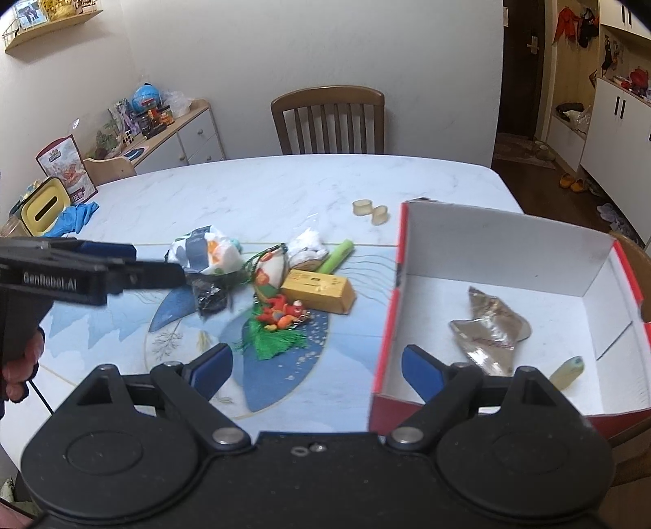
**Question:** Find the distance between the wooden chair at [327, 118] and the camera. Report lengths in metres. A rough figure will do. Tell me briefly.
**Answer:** 1.13 m, roughly.

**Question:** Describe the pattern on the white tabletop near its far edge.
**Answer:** It has a marble-like pattern with faint grey veins.

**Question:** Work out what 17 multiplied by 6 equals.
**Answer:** 17 multiplied by 6 equals 102.

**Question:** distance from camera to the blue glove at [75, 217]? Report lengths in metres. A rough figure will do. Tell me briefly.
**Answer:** Approximately 0.60 m.

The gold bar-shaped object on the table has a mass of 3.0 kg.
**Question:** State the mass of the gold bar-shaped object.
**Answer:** 3.0 kg

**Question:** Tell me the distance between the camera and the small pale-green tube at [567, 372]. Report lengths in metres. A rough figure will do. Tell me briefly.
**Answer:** Roughly 0.22 m from the viewpoint.

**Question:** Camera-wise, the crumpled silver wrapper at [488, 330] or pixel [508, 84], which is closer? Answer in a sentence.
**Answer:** The closer one is the crumpled silver wrapper at [488, 330].

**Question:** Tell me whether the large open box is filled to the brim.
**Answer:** No, mostly empty.

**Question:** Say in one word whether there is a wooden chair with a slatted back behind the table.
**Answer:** Yes

